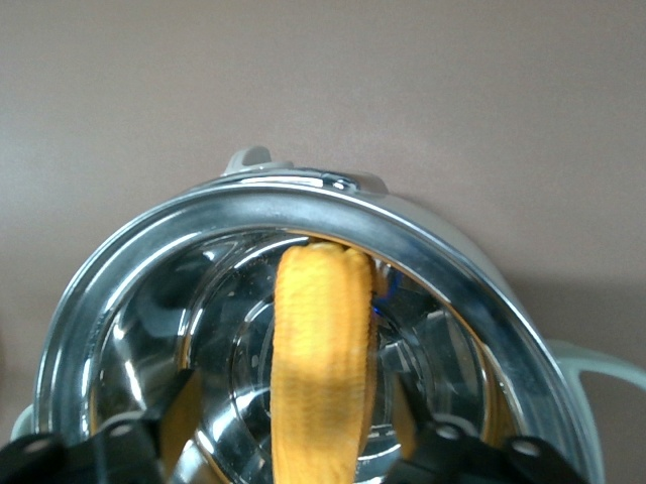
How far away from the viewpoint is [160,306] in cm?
19.0

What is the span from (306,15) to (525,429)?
28.2cm

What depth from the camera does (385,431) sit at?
0.675 feet

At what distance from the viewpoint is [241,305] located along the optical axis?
8.26 inches

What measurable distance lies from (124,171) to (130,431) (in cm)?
27.2

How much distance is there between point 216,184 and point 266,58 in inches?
7.04

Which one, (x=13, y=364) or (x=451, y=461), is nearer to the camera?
(x=451, y=461)

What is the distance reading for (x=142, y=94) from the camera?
319 mm

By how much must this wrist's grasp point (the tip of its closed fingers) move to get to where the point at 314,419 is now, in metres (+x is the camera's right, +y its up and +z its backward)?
(0.006, -0.017, -0.005)

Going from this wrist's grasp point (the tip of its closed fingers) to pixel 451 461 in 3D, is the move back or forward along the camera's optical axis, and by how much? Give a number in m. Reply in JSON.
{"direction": "back", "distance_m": 0.067}

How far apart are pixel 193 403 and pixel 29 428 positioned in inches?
5.74

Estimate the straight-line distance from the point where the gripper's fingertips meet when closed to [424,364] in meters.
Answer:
0.067

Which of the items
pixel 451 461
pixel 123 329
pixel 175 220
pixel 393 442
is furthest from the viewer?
pixel 393 442

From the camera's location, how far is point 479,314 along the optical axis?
133 millimetres

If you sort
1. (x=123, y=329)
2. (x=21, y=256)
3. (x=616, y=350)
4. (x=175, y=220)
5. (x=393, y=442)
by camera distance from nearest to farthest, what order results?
(x=175, y=220), (x=123, y=329), (x=393, y=442), (x=616, y=350), (x=21, y=256)

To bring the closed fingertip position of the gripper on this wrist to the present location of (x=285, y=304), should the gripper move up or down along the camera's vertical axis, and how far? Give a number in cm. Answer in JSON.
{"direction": "up", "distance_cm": 3.4}

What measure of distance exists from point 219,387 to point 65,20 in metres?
0.341

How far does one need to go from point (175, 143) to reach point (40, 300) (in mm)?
204

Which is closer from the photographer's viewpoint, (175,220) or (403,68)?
(175,220)

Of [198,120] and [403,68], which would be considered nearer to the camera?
[403,68]

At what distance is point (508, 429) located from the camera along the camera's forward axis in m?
0.154

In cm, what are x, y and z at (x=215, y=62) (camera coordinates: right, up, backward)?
(-8.5, 14.0, -30.0)

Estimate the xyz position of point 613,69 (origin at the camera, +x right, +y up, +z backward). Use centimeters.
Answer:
(17.1, 10.4, -23.0)

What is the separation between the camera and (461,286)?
0.438 feet

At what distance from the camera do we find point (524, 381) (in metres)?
0.132

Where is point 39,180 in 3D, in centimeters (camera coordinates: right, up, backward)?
(-26.1, 5.7, -35.4)

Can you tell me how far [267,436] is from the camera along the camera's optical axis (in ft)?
0.724
